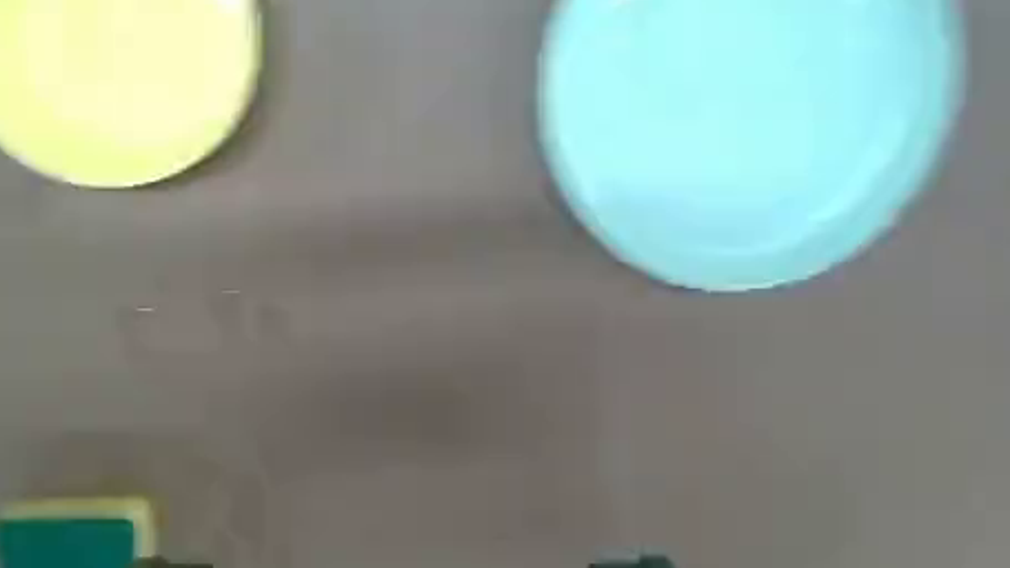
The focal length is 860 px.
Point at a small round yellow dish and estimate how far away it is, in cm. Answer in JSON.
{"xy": [94, 3], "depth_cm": 36.5}
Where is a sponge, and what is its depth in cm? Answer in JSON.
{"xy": [65, 553], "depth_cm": 41.0}
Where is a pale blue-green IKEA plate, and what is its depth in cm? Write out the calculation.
Location: (755, 43)
Opposite edges: (540, 74), (962, 74)
Span in the image = 962 − 540 = 422 px
Actual span ≈ 19.3 cm
Distance = focal length × actual span / span in the image = 860 × 19.3 / 422 = 39.3 cm
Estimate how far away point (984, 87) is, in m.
0.40
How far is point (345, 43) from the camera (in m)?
0.38
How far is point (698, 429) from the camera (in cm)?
44.0
